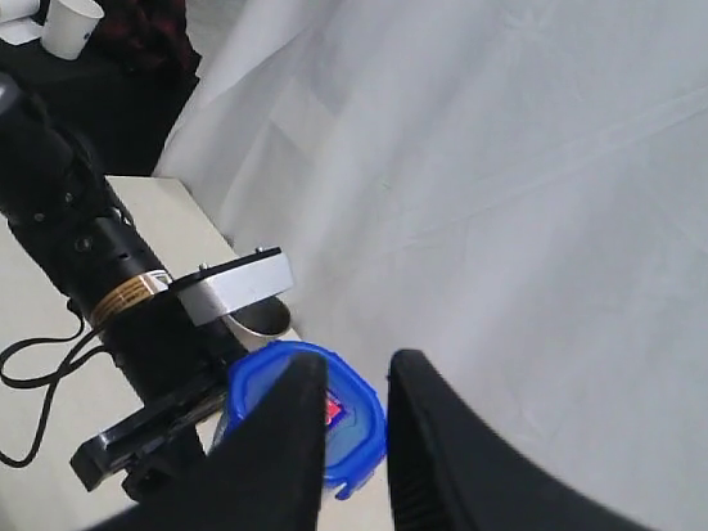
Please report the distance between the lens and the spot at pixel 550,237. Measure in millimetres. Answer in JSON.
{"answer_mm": 708}
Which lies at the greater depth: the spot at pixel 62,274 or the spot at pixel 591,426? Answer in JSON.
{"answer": "spot at pixel 591,426"}
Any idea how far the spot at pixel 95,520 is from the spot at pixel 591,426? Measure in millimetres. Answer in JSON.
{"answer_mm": 502}
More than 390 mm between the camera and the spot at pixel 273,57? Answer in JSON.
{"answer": true}
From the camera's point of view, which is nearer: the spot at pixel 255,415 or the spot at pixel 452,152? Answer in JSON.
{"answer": "spot at pixel 255,415"}
